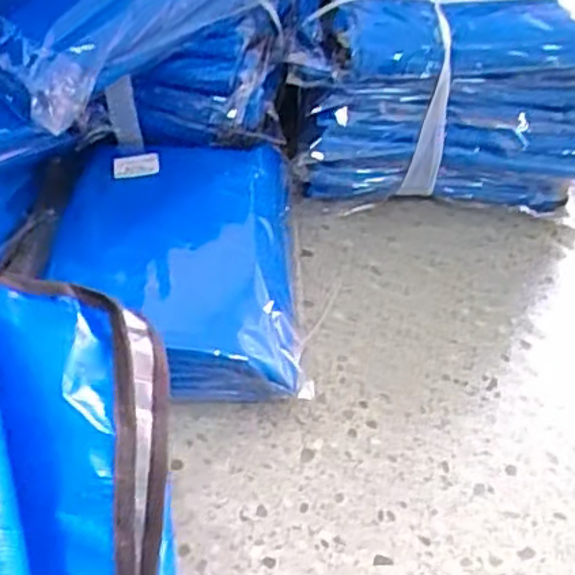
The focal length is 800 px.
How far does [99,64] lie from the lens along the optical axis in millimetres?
653

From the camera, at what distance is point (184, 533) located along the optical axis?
50.9 cm

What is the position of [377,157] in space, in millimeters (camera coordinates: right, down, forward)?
(86, -124, 768)

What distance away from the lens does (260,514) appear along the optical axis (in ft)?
1.722

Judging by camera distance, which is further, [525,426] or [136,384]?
[525,426]

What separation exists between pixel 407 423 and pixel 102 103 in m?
0.381

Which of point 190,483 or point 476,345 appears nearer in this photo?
point 190,483

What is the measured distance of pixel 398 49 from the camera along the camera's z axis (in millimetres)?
727

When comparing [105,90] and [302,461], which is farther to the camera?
[105,90]

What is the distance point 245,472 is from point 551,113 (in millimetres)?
438

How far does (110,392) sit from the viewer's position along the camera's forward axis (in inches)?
15.86

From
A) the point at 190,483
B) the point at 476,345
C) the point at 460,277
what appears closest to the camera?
the point at 190,483

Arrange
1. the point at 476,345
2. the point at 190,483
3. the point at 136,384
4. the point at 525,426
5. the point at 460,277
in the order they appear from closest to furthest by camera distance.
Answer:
the point at 136,384, the point at 190,483, the point at 525,426, the point at 476,345, the point at 460,277

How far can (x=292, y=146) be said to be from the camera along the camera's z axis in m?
0.770

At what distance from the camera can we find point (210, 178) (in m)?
0.754

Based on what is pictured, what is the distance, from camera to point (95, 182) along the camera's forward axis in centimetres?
74.9

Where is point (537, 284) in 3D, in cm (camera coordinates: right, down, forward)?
(22.9, -0.2, 72.9)

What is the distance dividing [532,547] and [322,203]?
1.317 ft

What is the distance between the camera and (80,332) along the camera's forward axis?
419 millimetres

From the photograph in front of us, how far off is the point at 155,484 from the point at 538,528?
0.273 m

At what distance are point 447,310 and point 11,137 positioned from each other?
38.5 cm

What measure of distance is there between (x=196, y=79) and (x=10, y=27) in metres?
0.161

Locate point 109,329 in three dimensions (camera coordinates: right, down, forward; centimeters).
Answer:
(-9.5, 2.3, 42.8)
